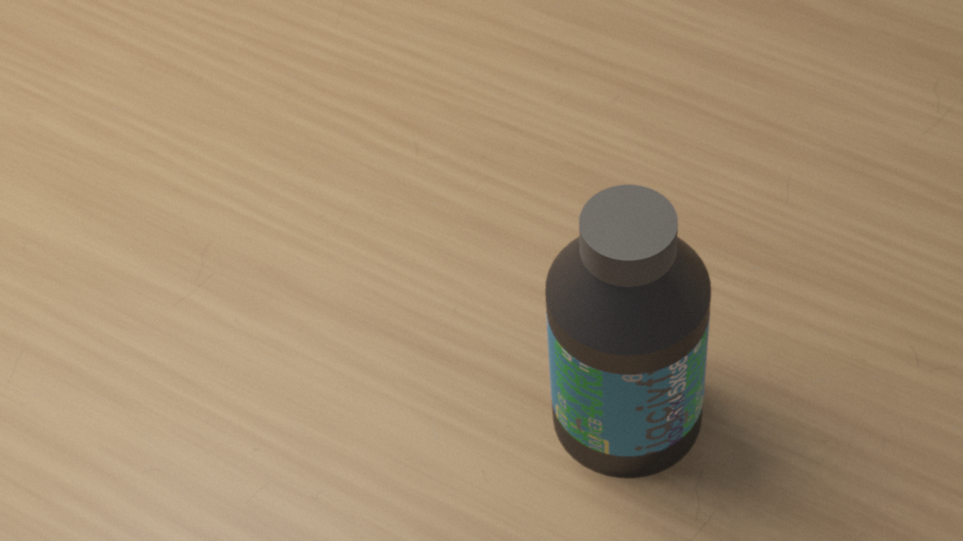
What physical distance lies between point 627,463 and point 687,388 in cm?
4.0

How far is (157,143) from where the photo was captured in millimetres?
666

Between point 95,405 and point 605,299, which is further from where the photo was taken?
point 95,405

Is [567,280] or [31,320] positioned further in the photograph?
[31,320]

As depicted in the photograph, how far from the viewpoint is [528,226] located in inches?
24.61

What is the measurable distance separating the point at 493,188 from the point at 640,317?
0.531ft

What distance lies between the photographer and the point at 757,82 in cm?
66.5

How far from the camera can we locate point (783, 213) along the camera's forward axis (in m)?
0.621

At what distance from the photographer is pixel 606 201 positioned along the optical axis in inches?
19.27

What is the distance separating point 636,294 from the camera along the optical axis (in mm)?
487

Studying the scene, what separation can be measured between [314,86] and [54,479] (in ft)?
0.676

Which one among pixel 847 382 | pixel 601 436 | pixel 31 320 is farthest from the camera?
pixel 31 320

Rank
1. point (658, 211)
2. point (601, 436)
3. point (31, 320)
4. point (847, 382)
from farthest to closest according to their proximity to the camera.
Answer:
1. point (31, 320)
2. point (847, 382)
3. point (601, 436)
4. point (658, 211)

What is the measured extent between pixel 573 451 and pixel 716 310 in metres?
0.083

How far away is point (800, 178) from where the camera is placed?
2.070ft

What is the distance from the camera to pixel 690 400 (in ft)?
1.739

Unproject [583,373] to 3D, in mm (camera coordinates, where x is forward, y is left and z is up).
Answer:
(510, -33, -33)

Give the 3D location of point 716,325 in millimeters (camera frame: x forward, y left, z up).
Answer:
(590, -87, -20)

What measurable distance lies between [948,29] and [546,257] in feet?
0.680

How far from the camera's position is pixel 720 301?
1.957 feet

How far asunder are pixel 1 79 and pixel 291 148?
0.140 metres

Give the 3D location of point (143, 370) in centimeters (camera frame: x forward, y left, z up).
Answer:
(59.5, 12.6, -3.7)

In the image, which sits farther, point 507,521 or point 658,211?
point 507,521
